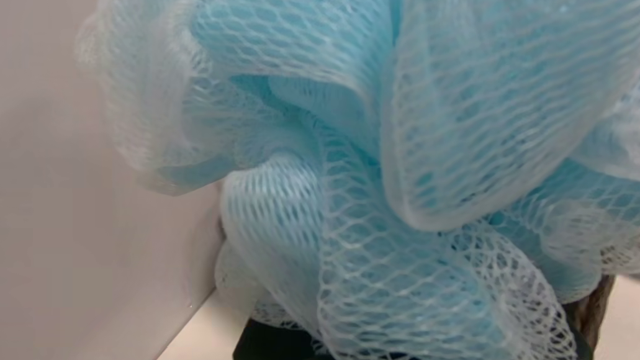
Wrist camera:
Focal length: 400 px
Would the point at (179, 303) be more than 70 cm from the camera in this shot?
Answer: no
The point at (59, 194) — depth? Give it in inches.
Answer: roughly 11.7 in
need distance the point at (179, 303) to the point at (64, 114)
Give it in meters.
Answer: roughly 0.208 m
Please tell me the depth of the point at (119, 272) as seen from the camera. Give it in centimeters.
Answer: roughly 35.6 cm
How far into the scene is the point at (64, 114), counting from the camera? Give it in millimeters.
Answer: roughly 284 mm
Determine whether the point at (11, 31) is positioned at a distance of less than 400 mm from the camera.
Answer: yes
